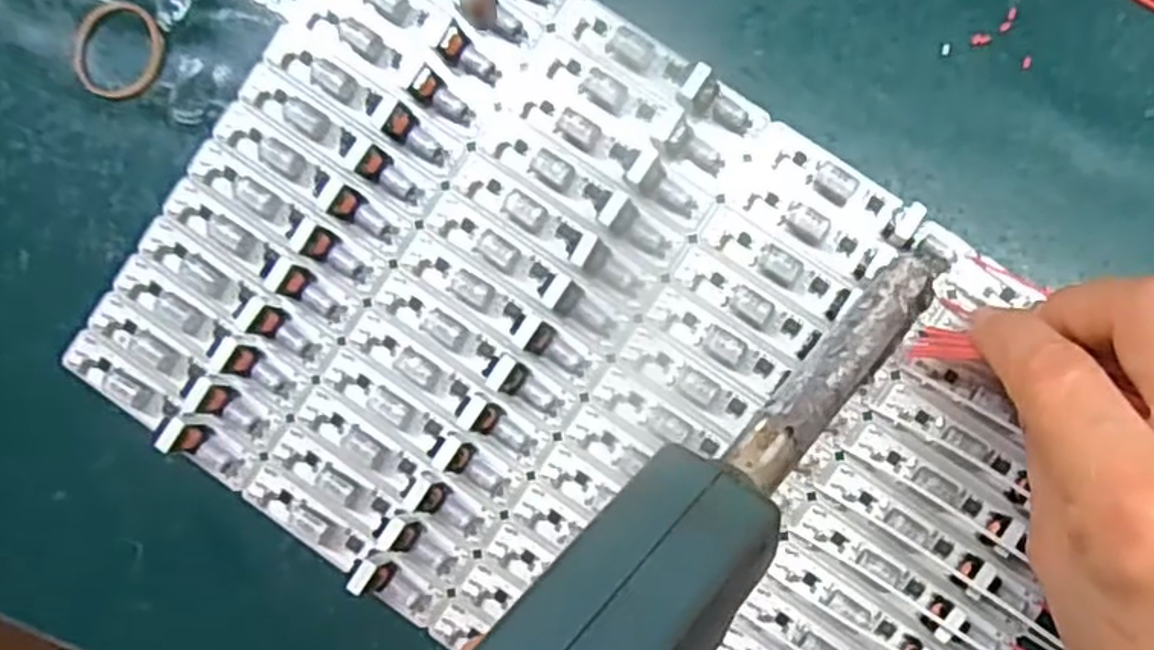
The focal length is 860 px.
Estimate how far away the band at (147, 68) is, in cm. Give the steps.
Edges: (118, 0), (118, 102)
Physical size ≈ 3.3 cm
Apparent size = 102 − 0 = 102 px
Depth = focal length × physical size / apparent size = 860 × 3.3 / 102 = 27.8 cm
